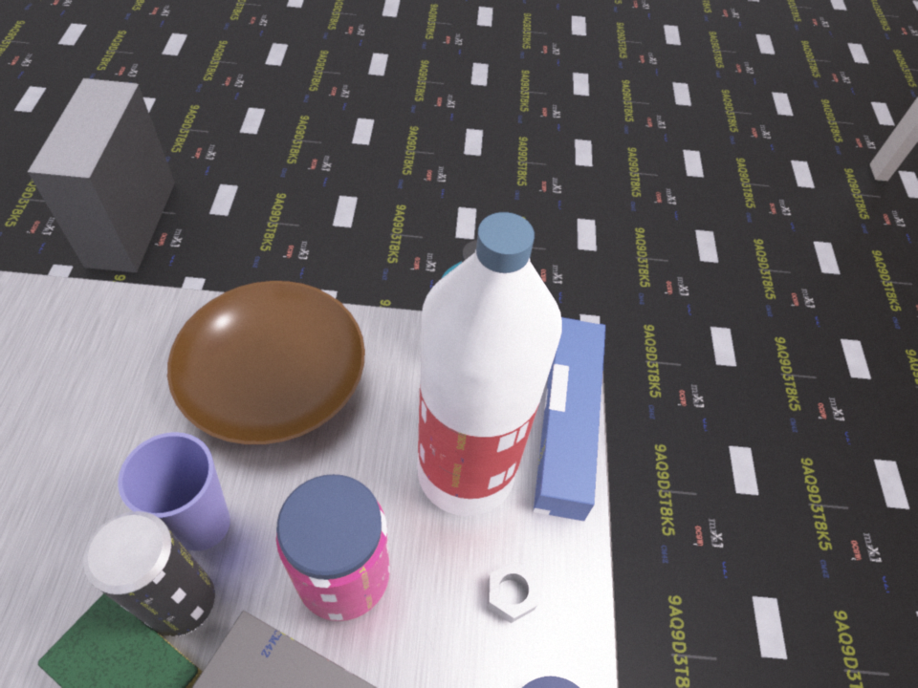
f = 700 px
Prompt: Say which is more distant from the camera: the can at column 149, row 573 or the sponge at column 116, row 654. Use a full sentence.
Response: Depth comparison of the can at column 149, row 573 and the sponge at column 116, row 654: the farther is the sponge.

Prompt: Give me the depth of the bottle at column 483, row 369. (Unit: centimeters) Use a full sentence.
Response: The scene depth at the bottle at column 483, row 369 is 41.4cm.

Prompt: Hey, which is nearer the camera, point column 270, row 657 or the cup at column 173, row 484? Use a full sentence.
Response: Of the cup at column 173, row 484 and point column 270, row 657, the one nearer the lens is point column 270, row 657.

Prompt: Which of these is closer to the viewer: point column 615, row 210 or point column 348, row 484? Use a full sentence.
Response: Of point column 615, row 210 and point column 348, row 484, the lower depth value goes to point column 348, row 484.

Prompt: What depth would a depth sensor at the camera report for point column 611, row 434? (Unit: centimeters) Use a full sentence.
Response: The camera sees point column 611, row 434 at a depth of 164.0cm.

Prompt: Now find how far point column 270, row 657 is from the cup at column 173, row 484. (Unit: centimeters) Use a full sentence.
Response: Measured in 3D, the distance from the cup at column 173, row 484 to point column 270, row 657 is 16.3cm.

